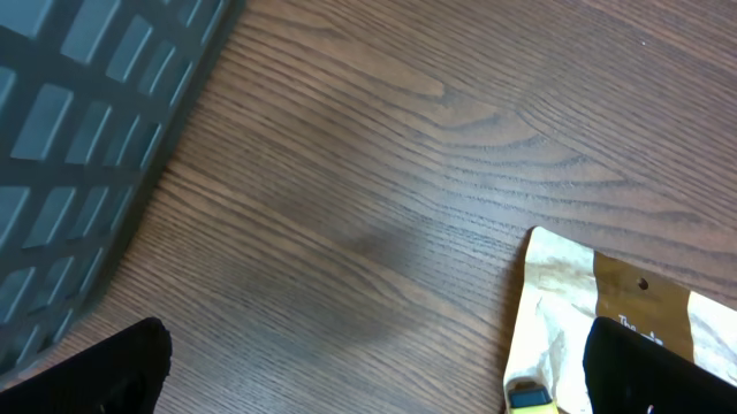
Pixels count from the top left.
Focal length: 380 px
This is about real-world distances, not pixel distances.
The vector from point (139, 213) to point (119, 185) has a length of 2.5 in.
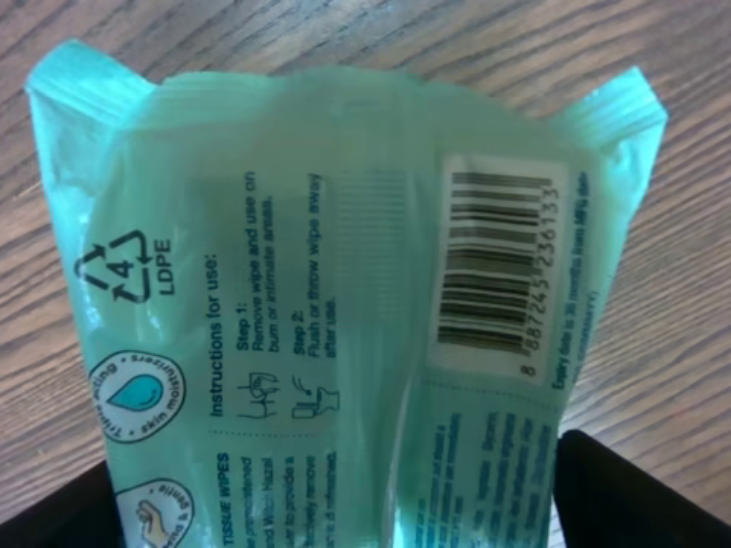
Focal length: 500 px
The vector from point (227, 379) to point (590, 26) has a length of 5.8 in.
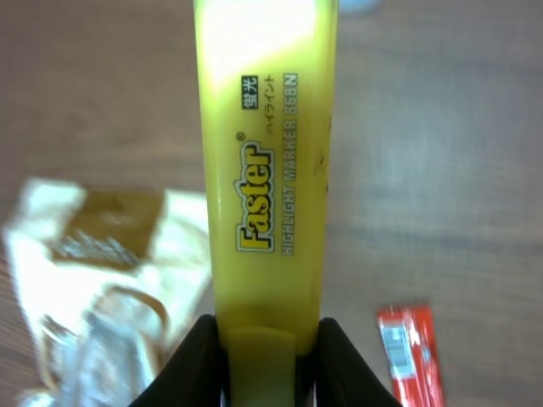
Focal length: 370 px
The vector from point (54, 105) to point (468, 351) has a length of 13.4 in.
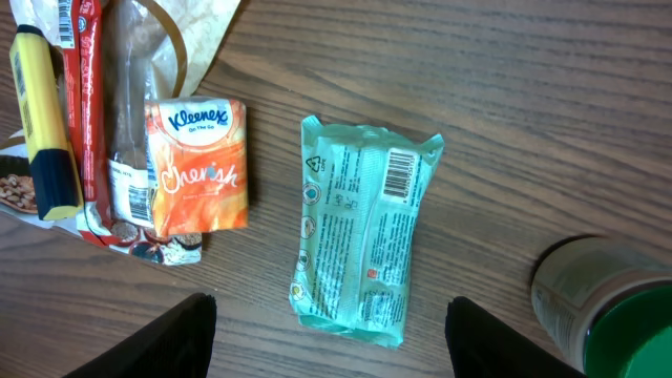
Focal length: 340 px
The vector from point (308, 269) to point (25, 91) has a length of 7.4 in.
